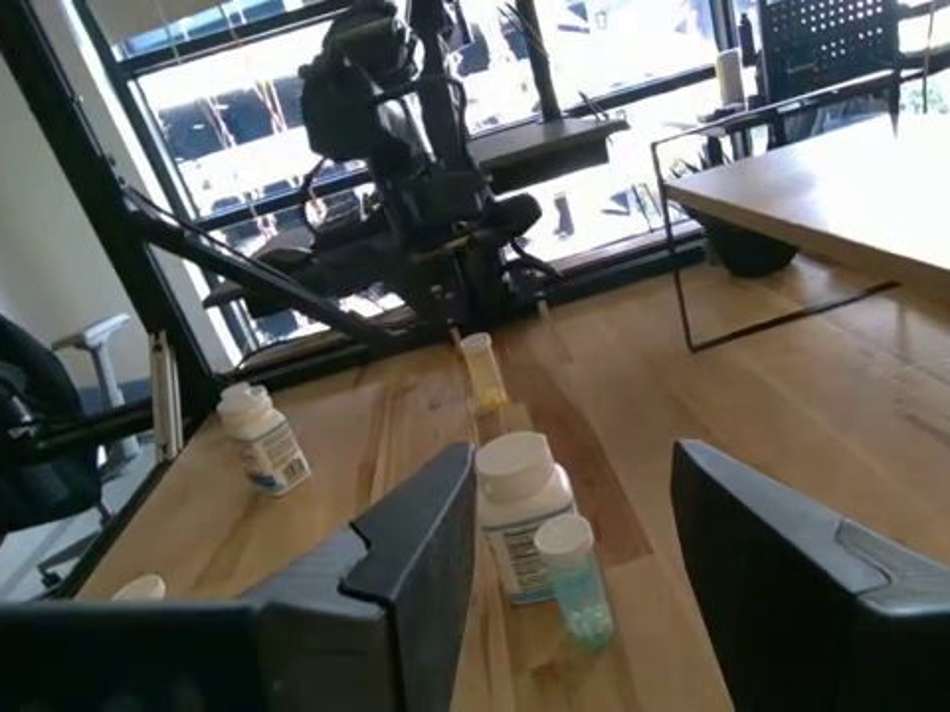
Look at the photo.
The white cap at (x=517, y=457): nearer than 10 in to the end effector's fingertips? Answer yes or no.

Yes

